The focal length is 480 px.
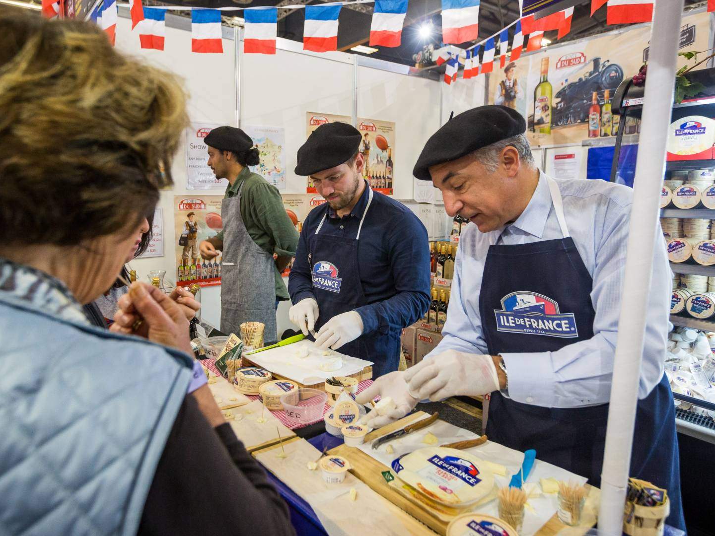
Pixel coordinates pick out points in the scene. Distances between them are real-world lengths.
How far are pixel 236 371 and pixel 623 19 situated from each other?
269 cm

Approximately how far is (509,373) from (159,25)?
3.46 meters

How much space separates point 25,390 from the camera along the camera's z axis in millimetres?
534

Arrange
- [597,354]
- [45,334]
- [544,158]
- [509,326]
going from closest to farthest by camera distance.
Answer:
[45,334]
[597,354]
[509,326]
[544,158]

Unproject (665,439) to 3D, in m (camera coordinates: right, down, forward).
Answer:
(1.08, 0.61, 1.78)

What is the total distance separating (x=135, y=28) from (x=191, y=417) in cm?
386

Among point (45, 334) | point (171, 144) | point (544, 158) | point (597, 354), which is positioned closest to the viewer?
point (45, 334)

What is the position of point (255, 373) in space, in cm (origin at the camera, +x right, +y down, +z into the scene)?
(-42, 44, 197)

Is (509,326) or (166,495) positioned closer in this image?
(166,495)

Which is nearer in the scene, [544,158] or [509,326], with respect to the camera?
[509,326]

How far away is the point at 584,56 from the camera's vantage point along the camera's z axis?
4438 millimetres

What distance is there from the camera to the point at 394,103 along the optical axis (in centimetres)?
548

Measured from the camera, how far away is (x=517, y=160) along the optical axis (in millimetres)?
1759

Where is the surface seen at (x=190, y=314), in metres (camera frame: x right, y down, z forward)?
(-0.53, 0.15, 1.50)

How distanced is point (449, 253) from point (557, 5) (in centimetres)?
240

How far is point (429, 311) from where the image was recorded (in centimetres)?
503

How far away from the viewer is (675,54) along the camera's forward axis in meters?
0.82

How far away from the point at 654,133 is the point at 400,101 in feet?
16.3

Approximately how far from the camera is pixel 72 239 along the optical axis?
647mm

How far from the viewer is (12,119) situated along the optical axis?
548 millimetres

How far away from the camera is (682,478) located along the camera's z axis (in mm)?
2911

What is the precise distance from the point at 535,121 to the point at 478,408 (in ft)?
9.46

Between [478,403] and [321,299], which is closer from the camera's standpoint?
[321,299]
